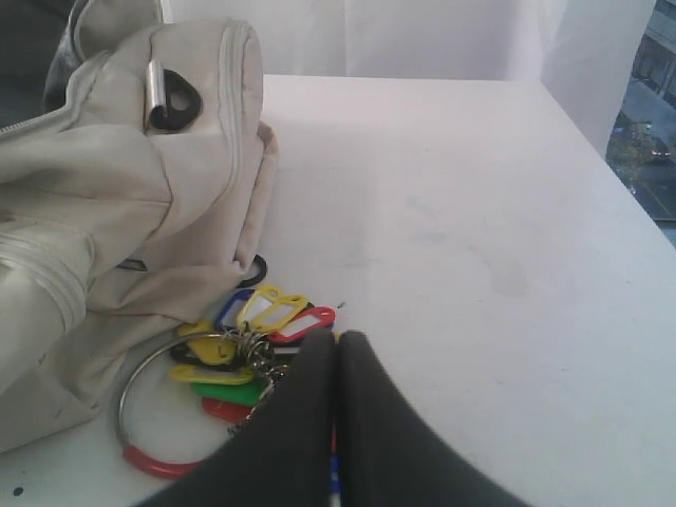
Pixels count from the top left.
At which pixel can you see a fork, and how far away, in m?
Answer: Not found.
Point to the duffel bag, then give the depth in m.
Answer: (106, 191), 0.240 m
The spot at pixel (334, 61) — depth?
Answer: 0.761 m.
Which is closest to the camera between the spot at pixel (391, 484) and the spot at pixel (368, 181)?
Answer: The spot at pixel (391, 484).
